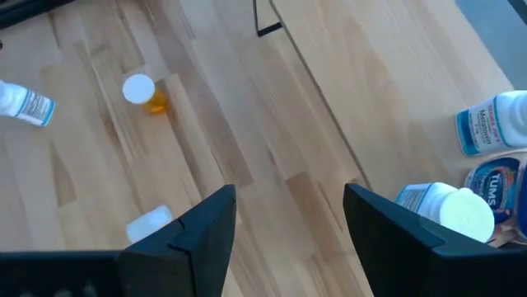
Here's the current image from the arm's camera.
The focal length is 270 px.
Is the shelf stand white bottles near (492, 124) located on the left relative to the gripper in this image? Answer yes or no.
No
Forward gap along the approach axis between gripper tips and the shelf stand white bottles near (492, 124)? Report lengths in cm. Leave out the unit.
13.4
